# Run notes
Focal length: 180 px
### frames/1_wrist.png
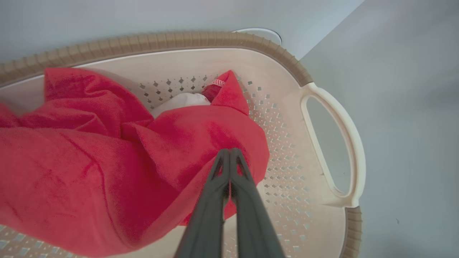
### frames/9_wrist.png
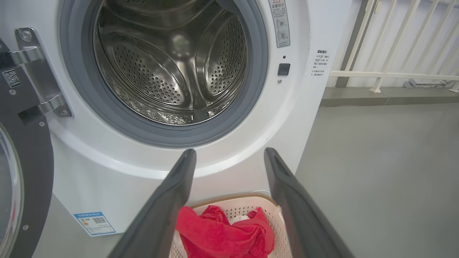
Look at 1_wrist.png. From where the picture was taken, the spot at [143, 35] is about 11.7 centimetres away.
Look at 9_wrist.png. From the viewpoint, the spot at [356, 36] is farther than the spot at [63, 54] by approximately 96.4 centimetres.
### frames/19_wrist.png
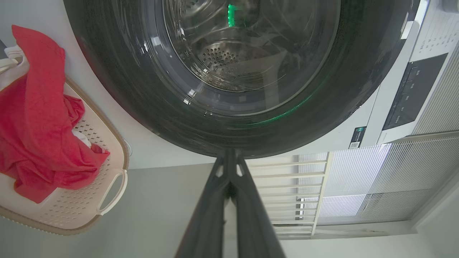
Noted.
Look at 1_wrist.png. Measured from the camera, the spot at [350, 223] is 13.1 centimetres away.
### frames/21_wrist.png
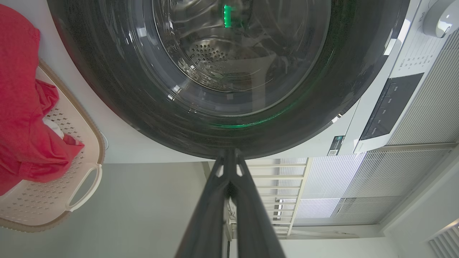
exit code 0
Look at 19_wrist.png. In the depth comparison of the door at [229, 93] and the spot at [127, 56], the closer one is the spot at [127, 56].
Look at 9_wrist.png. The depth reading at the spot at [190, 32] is 51.7 centimetres.
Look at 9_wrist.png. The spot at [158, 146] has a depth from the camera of 38.1 centimetres.
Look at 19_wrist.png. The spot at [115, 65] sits 28.5 centimetres from the camera.
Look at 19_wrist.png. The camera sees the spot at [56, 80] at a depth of 28.2 centimetres.
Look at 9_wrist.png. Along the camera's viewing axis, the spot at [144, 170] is 39.5 centimetres out.
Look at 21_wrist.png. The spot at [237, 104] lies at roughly 35.7 centimetres from the camera.
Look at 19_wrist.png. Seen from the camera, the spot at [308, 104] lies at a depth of 31.1 centimetres.
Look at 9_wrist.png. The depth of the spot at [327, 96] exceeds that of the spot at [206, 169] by 86.9 centimetres.
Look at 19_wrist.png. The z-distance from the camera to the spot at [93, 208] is 34.5 centimetres.
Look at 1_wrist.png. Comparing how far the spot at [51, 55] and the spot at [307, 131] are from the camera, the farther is the spot at [307, 131].
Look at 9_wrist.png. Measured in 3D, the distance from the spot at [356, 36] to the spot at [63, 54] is 162.8 centimetres.
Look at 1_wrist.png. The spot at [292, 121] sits 15.8 centimetres from the camera.
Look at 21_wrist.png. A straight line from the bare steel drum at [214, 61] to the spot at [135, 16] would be 14.9 centimetres long.
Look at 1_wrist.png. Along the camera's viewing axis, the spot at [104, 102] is 13.4 centimetres out.
